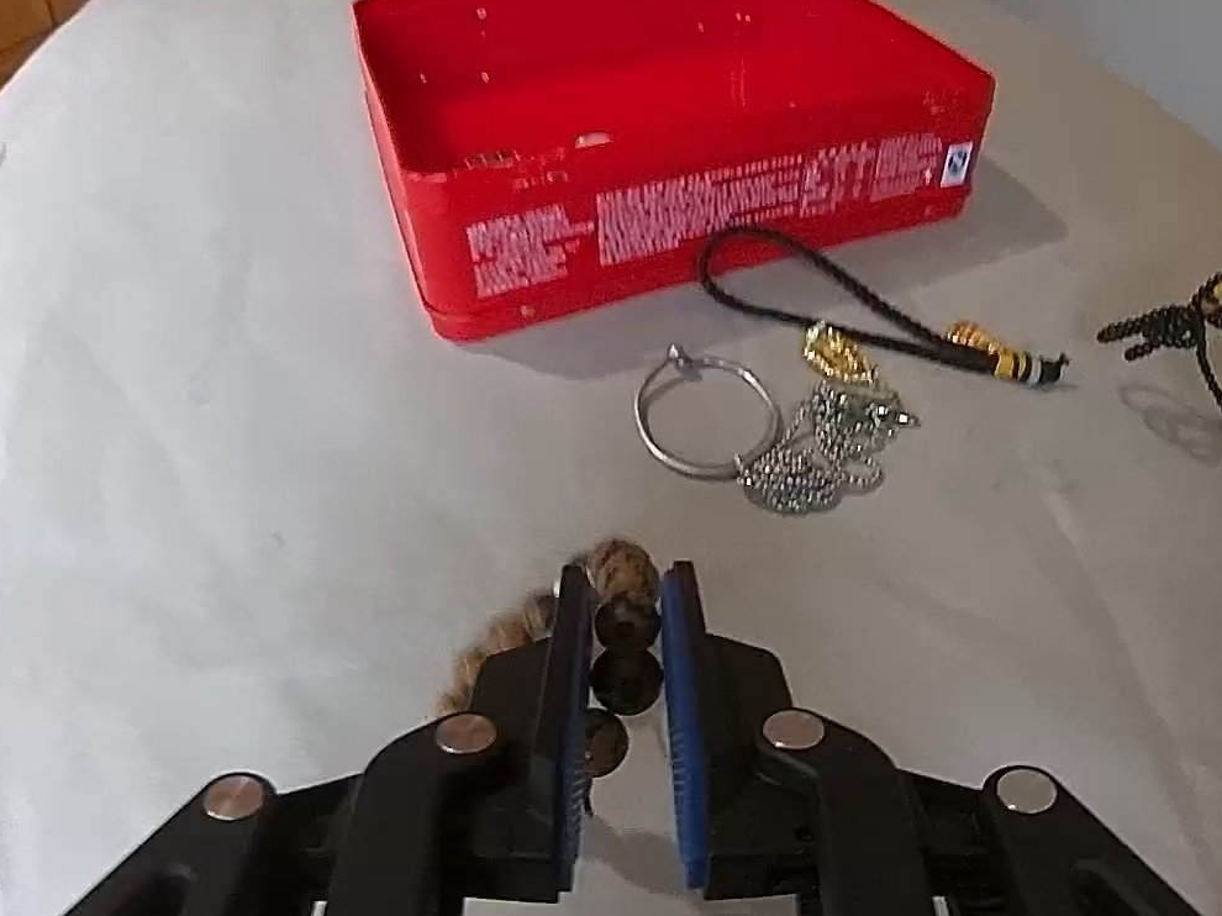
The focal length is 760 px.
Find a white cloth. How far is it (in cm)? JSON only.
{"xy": [141, 489], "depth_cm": 21.5}
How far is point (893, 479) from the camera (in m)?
0.22
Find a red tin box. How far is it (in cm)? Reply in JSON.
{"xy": [579, 116], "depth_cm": 37.9}
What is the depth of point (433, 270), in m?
0.24
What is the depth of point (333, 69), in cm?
44.0
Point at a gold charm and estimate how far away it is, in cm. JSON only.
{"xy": [833, 356], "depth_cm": 25.0}
